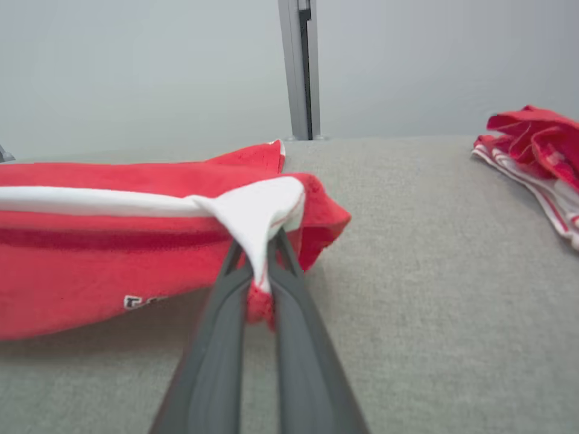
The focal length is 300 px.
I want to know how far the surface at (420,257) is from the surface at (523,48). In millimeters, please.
537 millimeters.
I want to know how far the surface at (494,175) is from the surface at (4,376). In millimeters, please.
394 millimeters.
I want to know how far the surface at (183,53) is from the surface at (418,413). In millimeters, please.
705 millimeters.
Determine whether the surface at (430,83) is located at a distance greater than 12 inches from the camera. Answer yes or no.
Yes.
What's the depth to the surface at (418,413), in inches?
5.3 inches.
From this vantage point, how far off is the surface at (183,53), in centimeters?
60.9 centimeters.
